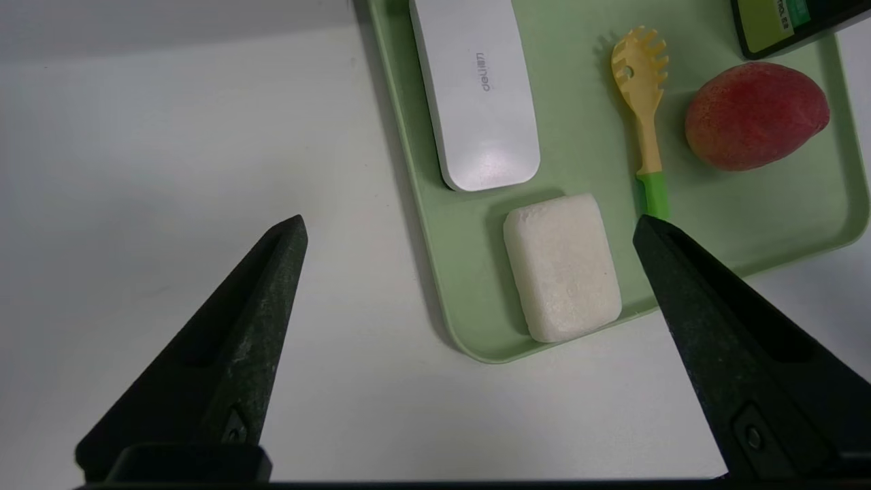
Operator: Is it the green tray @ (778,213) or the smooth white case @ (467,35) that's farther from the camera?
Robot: the green tray
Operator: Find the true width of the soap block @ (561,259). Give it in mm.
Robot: about 63 millimetres
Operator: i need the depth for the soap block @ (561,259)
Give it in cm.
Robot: about 27 centimetres
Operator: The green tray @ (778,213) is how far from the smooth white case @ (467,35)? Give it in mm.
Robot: about 294 millimetres
